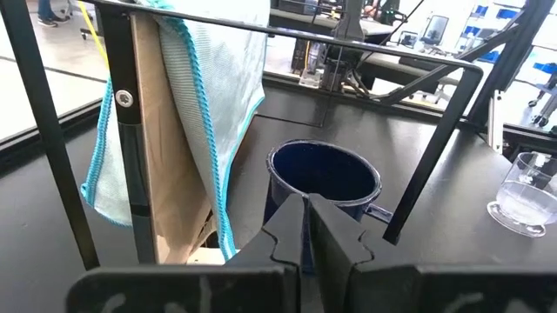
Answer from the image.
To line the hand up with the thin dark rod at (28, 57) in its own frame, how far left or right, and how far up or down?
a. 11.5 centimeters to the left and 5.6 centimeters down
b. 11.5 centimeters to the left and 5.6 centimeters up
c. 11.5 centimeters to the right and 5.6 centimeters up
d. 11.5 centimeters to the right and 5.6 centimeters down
b.

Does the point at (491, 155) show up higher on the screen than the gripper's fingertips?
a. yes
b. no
a.

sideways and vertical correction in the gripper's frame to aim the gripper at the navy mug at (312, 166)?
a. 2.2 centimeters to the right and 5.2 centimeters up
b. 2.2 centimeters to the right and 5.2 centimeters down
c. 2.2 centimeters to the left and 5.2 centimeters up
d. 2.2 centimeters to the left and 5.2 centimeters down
b.

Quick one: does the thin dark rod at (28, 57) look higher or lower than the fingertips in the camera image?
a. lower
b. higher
b.

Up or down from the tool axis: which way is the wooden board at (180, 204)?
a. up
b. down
b.

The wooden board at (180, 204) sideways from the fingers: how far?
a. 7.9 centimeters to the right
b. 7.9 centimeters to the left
b.

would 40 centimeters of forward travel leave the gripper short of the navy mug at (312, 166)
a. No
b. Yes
a.

